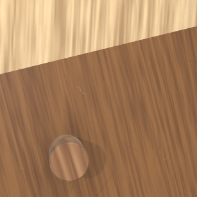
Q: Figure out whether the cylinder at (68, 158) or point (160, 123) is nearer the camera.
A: The cylinder at (68, 158).
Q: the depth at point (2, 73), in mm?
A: 234 mm.
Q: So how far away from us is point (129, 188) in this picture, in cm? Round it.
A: 25 cm.
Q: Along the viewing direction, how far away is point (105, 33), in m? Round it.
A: 0.24 m.
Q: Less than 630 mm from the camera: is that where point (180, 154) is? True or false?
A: True.
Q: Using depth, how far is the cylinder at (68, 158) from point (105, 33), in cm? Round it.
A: 10 cm.
